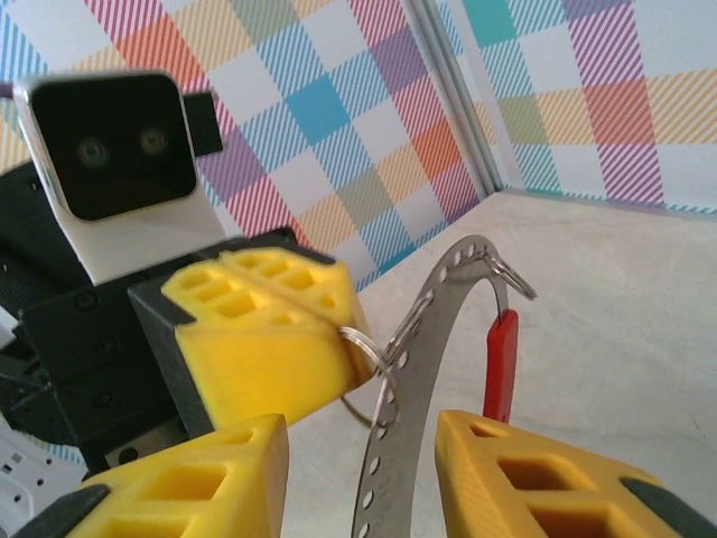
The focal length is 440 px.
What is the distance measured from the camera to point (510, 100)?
0.733 metres

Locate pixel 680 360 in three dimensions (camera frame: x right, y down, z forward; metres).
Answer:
(0.298, 0.082, 0.398)

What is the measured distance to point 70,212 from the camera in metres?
0.131

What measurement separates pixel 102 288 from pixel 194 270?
0.102 ft

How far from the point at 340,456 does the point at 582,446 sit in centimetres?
25.2

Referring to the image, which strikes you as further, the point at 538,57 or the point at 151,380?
the point at 538,57

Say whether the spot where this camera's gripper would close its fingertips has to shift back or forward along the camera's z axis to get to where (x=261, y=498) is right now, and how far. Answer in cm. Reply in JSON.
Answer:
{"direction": "back", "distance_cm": 2.0}

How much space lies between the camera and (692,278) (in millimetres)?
464

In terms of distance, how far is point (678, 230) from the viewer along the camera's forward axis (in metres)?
0.532

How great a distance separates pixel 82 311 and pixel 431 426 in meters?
0.410

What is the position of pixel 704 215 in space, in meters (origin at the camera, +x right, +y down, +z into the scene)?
(0.441, -0.069, 0.548)

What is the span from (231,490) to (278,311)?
4.7 cm

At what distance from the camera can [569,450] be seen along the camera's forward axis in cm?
7.1

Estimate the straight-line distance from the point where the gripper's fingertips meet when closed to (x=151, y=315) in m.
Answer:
0.060

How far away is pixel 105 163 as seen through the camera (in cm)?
13.1

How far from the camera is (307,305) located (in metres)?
0.106

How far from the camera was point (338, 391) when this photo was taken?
95 mm

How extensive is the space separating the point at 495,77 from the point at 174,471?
79.5 cm

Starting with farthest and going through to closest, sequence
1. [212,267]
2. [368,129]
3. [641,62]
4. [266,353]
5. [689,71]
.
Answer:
[368,129] > [641,62] > [689,71] > [212,267] > [266,353]

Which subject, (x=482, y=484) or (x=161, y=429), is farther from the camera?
(x=161, y=429)

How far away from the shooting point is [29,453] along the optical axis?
383 mm

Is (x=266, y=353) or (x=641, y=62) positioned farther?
(x=641, y=62)

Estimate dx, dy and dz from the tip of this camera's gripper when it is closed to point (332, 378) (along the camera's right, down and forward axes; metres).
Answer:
(-0.006, -0.012, 0.001)

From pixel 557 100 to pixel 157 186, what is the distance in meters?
0.670

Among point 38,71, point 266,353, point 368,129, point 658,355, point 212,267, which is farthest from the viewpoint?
point 368,129

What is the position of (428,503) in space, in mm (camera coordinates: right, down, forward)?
(69, 214, 402)

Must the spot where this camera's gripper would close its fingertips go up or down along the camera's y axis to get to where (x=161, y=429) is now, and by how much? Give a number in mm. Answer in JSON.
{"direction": "down", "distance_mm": 18}
